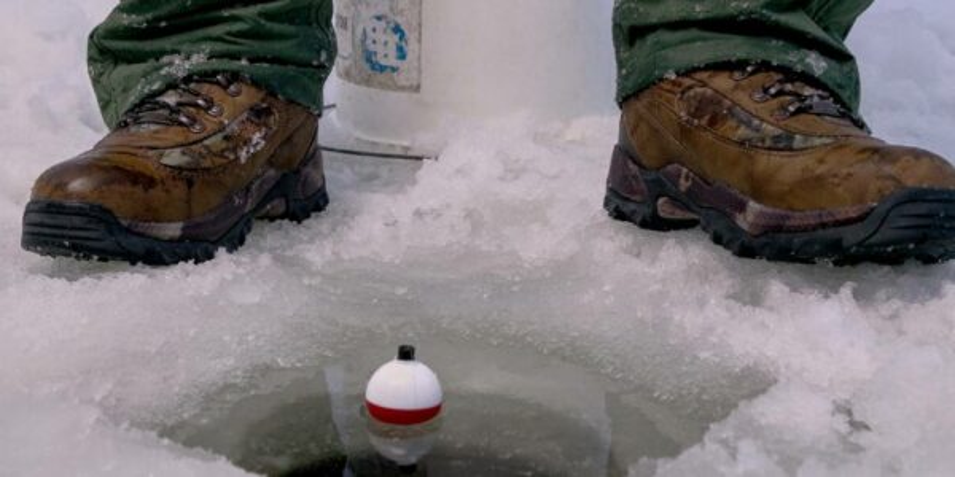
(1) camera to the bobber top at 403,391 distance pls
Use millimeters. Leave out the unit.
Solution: 1134
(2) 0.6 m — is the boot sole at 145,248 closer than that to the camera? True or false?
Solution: false
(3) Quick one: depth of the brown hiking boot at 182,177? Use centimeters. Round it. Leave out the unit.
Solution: 144
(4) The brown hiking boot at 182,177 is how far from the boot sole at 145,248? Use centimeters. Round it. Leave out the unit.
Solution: 8
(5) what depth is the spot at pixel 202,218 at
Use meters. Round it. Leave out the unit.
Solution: 1.44
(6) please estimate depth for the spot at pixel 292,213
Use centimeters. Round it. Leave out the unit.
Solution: 157
